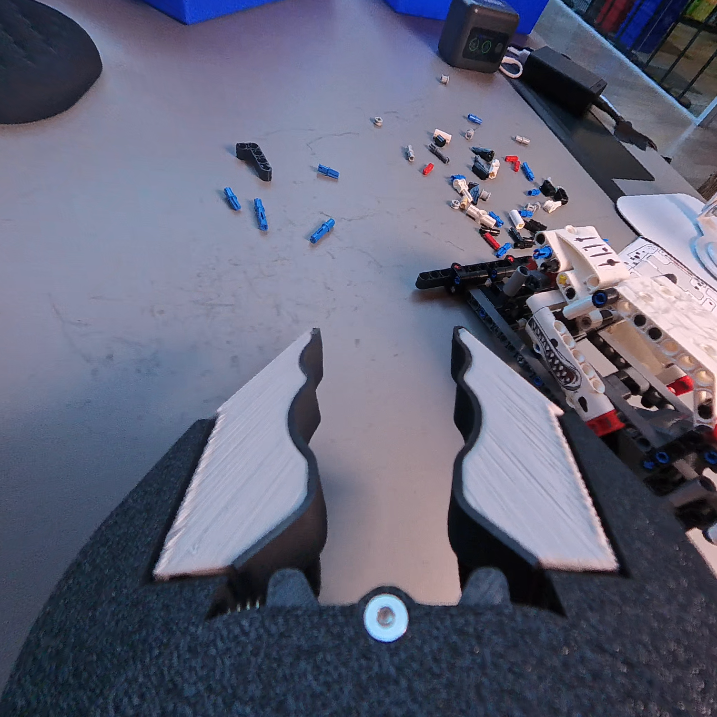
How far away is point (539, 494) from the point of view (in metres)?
0.070

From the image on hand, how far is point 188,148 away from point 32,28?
0.115 m

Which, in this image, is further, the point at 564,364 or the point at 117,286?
the point at 117,286

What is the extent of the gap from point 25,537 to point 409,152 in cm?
34.1

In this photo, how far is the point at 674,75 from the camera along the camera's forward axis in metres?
3.388

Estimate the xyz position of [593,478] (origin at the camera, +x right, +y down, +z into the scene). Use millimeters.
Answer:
(48, 24, 72)

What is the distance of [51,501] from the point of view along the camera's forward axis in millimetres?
148

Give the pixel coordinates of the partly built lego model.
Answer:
(651, 359)

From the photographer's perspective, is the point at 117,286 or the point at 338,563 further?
the point at 117,286

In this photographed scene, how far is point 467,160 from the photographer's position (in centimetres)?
35.6

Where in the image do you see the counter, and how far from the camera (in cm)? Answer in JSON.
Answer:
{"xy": [131, 309], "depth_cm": 19.8}

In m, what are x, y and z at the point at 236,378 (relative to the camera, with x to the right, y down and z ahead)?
(-0.057, 0.010, 0.189)

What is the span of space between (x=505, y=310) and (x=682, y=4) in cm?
520.8

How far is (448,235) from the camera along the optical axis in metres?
0.287

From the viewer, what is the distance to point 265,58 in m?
0.365

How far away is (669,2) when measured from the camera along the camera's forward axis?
332.0 cm

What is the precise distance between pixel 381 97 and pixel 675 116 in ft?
13.262

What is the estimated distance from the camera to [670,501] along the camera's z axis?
0.486 ft

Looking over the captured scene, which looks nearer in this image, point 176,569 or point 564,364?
point 176,569
